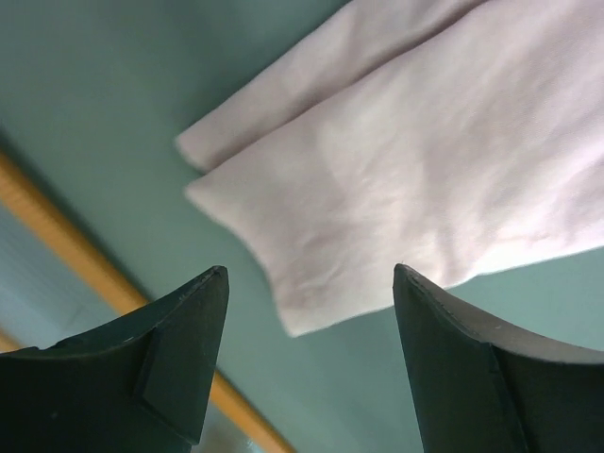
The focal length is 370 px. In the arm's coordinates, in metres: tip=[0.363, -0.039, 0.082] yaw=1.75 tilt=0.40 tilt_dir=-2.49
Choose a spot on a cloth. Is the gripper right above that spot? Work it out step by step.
Cloth: pixel (425, 134)
Going straight down, the gripper lands at: (332, 205)
Gap right in the picture ≈ 0.044 m
Gap up in the picture ≈ 0.042 m
Picture right, in the arm's axes = (cos(yaw), sin(yaw)) = (cos(1.75), sin(1.75)) = (-0.178, 0.984)
Picture up, in the arm's axes = (-sin(yaw), cos(yaw)) = (-0.984, -0.178)
Move = gap right × picture right + gap up × picture up = 0.044 × (-0.178, 0.984) + 0.042 × (-0.984, -0.178) = (-0.049, 0.036) m
New position = tip + move = (0.363, -0.039) + (-0.049, 0.036) = (0.314, -0.003) m
Distance to move = √((-0.049)² + 0.036²) = 0.061 m
Lined up (within 0.02 m)? 0.061 ≥ 0.02, so no
